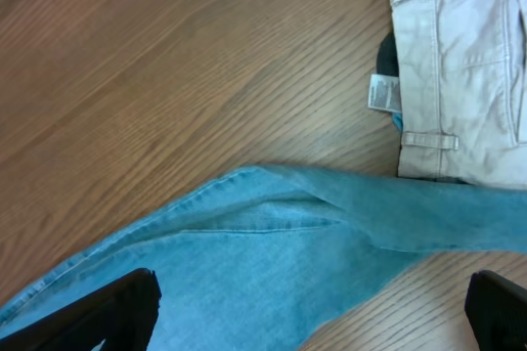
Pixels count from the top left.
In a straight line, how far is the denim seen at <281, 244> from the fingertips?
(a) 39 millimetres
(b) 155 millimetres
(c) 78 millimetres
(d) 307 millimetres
(d) 307 millimetres

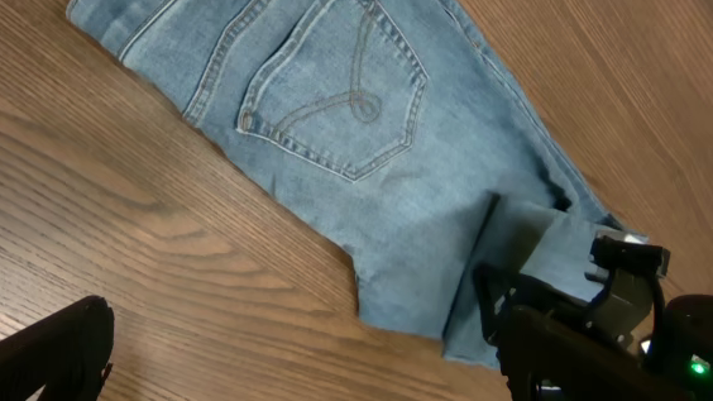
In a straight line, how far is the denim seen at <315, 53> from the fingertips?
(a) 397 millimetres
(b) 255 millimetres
(b) 255 millimetres

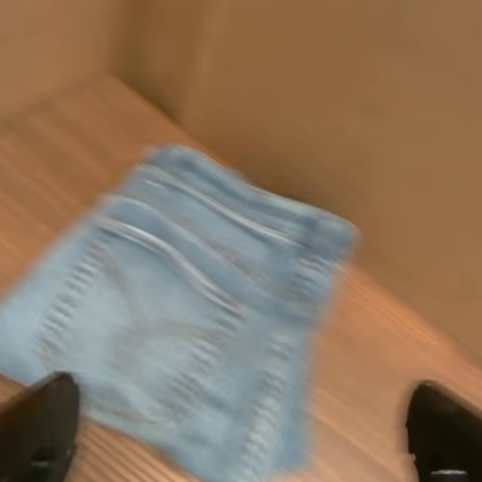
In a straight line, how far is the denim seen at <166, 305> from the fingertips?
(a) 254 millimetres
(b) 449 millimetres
(a) 254 millimetres

